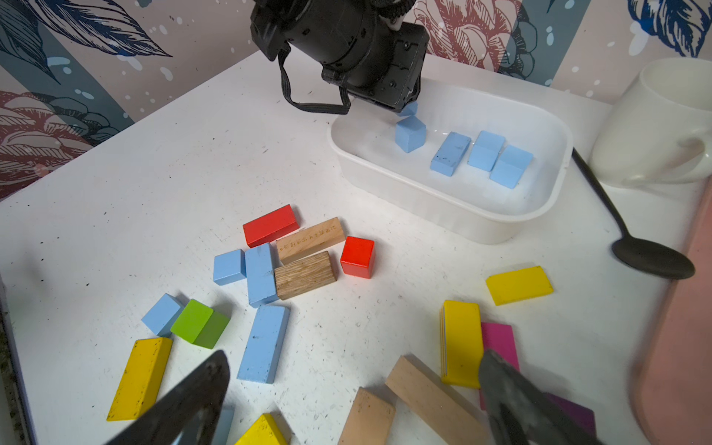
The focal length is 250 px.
Which side of the blue block @ [260, 359], right or left in the camera view, faces away from the blue cube @ [513, 162]? Answer: Left.
In a Cartesian frame with y pointing up over the image, would subtracting the y of the green block @ [198, 326] from the y of the blue cube @ [513, 162] give a negative or positive number? Answer: Positive.
After a horizontal flip of the picture, which one should I tell a viewer is the leftmost, the green block @ [198, 326] or the blue cube @ [513, 162]? Answer: The blue cube.
